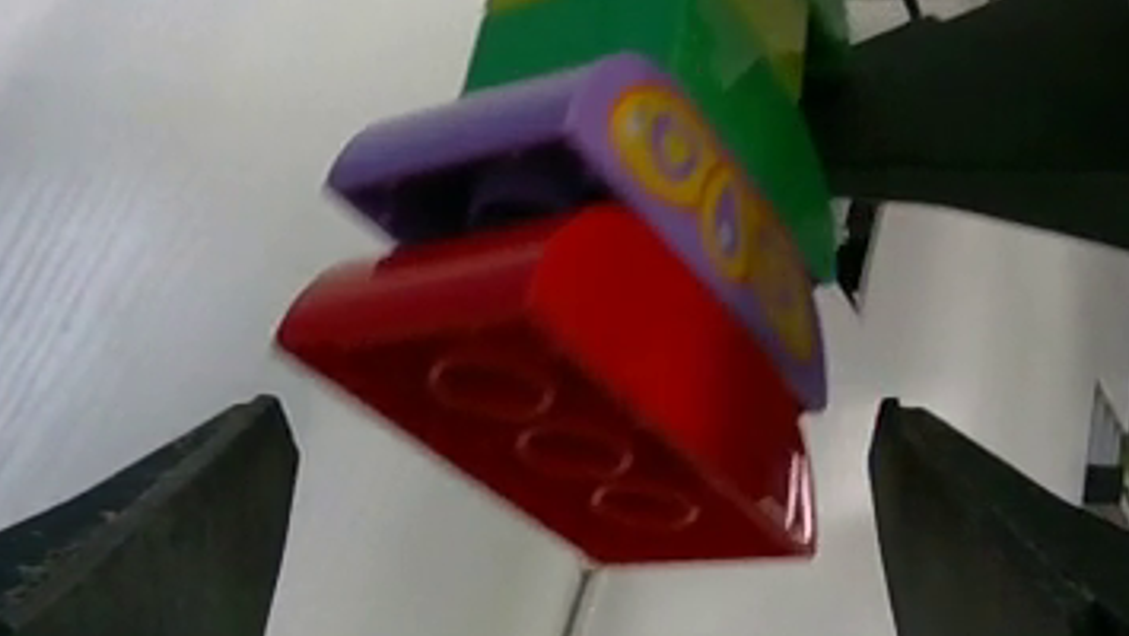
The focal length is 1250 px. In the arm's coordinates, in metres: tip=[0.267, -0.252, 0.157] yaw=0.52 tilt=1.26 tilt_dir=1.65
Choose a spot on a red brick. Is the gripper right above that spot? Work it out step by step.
Red brick: at (574, 376)
Going straight down, the gripper lands at: (575, 433)
Offset right in the picture ≈ -0.025 m
Offset up in the picture ≈ 0.004 m
Picture right, in the arm's axes = (cos(yaw), sin(yaw)) = (cos(0.52), sin(0.52)) = (0.868, 0.497)
Picture up, in the arm's axes = (-sin(yaw), cos(yaw)) = (-0.497, 0.868)
Move = offset right · picture right + offset up · picture up = -0.025 · (0.868, 0.497) + 0.004 · (-0.497, 0.868) = (-0.024, -0.009) m
New position = tip + move = (0.267, -0.252) + (-0.024, -0.009) = (0.243, -0.261) m
Length of the move = √((-0.024)² + (-0.009)²) = 0.026 m
Lined up (within 0.02 m)? 0.026 ≥ 0.02, so no
